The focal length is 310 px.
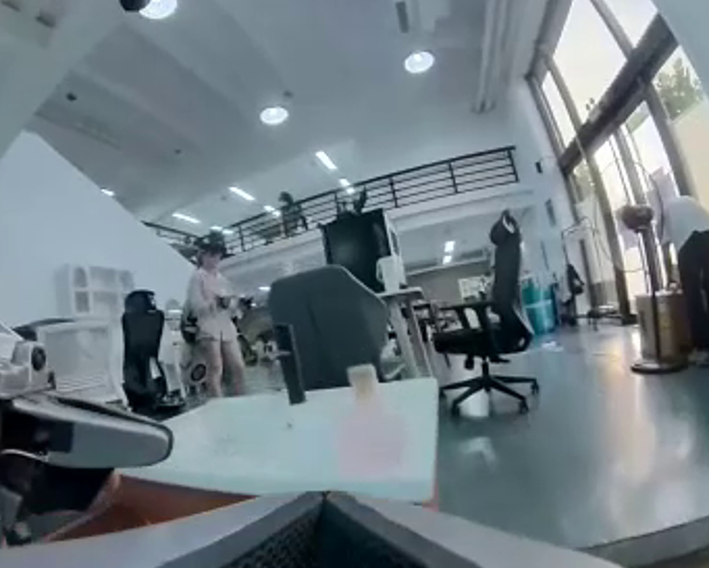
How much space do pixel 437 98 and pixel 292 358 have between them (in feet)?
23.01

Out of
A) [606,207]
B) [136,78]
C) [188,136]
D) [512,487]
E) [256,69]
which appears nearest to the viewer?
[512,487]

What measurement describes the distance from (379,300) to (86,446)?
938 millimetres

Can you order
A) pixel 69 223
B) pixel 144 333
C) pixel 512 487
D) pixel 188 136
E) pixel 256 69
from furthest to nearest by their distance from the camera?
pixel 188 136
pixel 256 69
pixel 69 223
pixel 144 333
pixel 512 487

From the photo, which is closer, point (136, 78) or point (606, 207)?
point (606, 207)

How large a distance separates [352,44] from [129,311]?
567.5cm

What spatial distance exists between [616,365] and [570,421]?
1206 millimetres

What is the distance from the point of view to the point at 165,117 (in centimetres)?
556.3

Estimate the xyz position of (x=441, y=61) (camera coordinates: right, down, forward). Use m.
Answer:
(1.671, -4.217, 5.423)

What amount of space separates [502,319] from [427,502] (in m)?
1.66

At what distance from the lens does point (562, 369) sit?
2.21 meters

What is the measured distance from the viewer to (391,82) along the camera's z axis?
6.00 metres

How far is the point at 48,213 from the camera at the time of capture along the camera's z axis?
8.803ft

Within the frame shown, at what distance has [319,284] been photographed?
40.13 inches

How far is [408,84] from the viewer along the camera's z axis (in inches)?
236.22

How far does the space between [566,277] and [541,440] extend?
425.0cm

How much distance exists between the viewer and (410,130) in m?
6.49

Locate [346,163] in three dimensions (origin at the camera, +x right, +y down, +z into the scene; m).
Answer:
(-0.163, -2.720, 7.028)

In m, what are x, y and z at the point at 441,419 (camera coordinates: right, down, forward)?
(0.510, 0.754, 1.656)

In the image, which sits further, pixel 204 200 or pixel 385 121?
pixel 204 200

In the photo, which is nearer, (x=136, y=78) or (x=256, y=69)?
(x=136, y=78)

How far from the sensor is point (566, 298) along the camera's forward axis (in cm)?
451.9

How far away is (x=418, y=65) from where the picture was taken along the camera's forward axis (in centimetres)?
513.3
